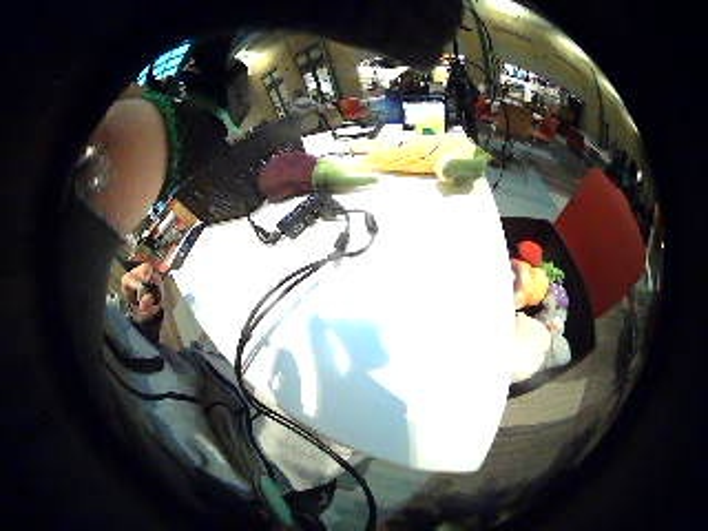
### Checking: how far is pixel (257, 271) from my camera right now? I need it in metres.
That's 0.203 metres.

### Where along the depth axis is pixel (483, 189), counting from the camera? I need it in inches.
I'd estimate 7.9 inches.

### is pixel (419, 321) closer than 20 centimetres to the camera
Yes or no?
Yes.

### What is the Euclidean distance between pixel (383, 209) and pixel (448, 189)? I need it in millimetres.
Best guess: 102 millimetres.

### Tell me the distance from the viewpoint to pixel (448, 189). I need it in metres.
Estimated at 0.215 metres.

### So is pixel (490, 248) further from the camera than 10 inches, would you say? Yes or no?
No.

